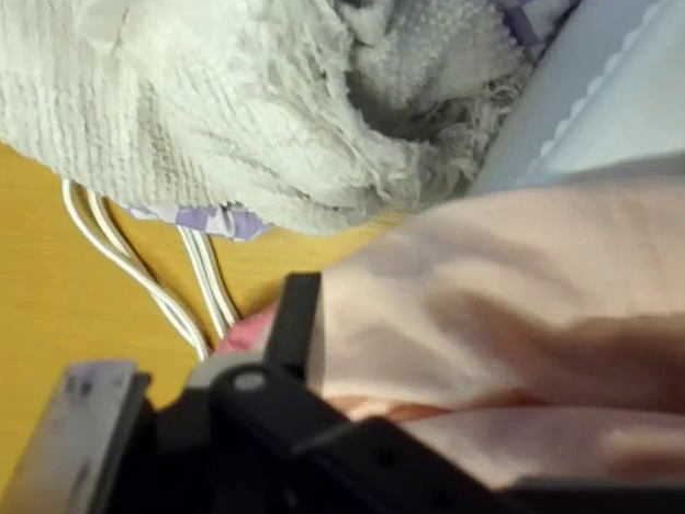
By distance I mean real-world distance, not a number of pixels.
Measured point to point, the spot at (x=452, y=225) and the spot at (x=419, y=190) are 3 inches apart.
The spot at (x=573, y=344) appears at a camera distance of 6 inches.
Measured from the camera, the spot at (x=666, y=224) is 6 inches away.
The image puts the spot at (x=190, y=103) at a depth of 11 inches.
